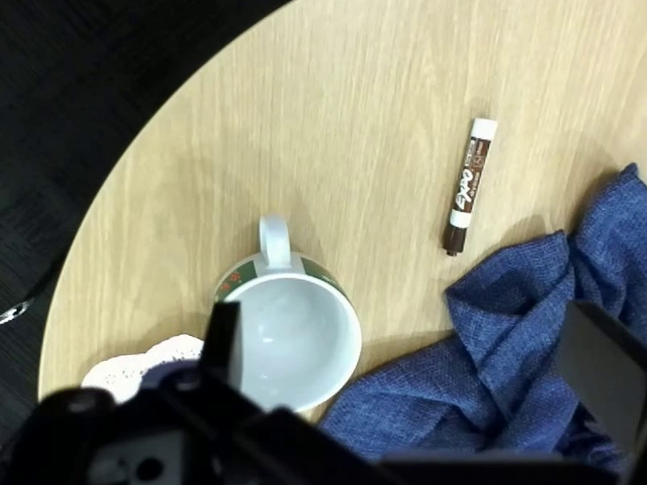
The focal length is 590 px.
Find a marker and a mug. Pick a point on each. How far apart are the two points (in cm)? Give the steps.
Marker: pixel (482, 130), depth ≈ 48.0 cm
Mug: pixel (300, 321), depth ≈ 51.9 cm
Difference across the image ≈ 21.7 cm
Depth difference = 51.9 - 48.0 = 3.9 cm
Total distance = sqrt(difference across the image^2 + depth difference^2) = sqrt(21.7^2 + 3.9^2) = 22.0 cm
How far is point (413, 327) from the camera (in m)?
0.55
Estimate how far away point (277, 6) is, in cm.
115.1
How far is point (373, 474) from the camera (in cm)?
8.3
